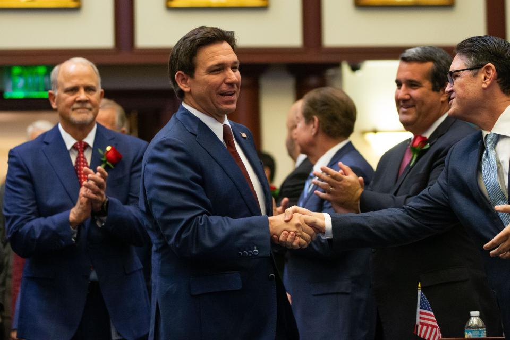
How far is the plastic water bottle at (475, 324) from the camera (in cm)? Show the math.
Edge pixels: (475, 311), (475, 338)
Physical size ≈ 11.6 cm
Apparent size = 338 - 311 = 27 px
Focal length ≈ 1590 px
Depth = focal length × physical size / apparent size = 1590 × 11.6 / 27 = 683.1 cm
